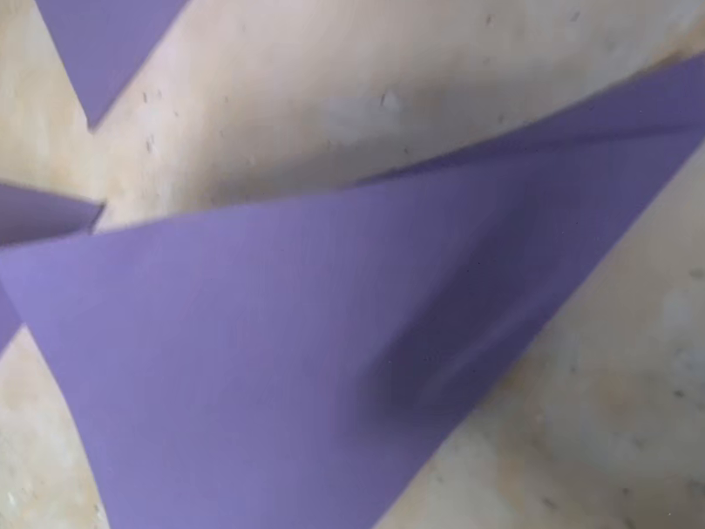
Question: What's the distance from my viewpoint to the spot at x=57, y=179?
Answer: 21.6 cm.

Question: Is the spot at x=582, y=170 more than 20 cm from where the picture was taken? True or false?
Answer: False.

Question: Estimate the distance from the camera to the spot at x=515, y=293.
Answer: 12.0 cm.

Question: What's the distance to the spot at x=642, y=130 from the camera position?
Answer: 11.4 cm.

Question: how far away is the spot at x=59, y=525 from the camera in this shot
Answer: 21.0 cm.

